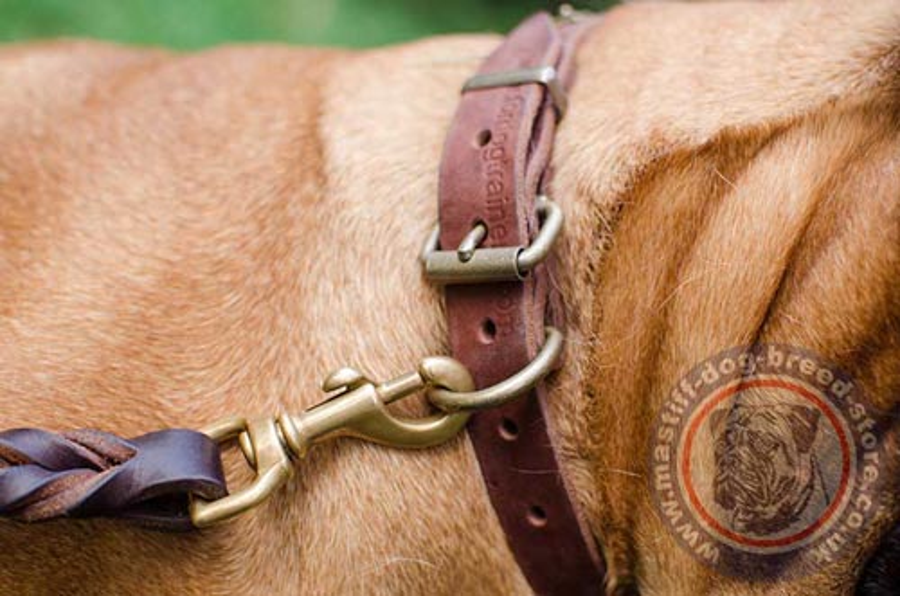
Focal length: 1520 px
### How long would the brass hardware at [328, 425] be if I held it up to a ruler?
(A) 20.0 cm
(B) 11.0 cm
B

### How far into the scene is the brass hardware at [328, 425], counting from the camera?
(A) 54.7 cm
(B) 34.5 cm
A

